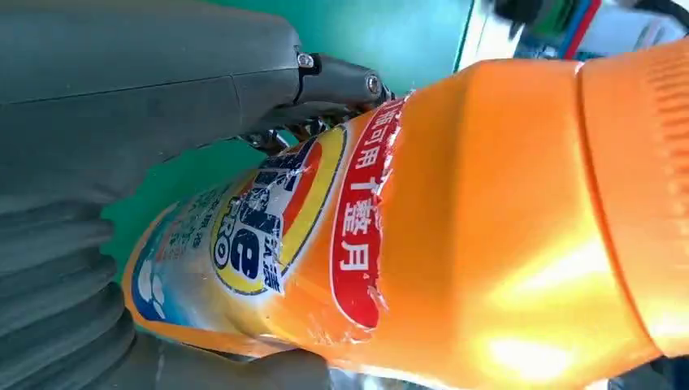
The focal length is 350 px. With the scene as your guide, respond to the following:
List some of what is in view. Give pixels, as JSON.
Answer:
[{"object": "labelled bottle", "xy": [455, 236]}]

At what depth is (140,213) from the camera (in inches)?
10.66

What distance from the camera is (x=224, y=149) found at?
1.054 ft

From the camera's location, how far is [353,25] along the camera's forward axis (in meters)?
0.412

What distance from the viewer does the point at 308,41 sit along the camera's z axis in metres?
0.359

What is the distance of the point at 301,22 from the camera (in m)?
0.341
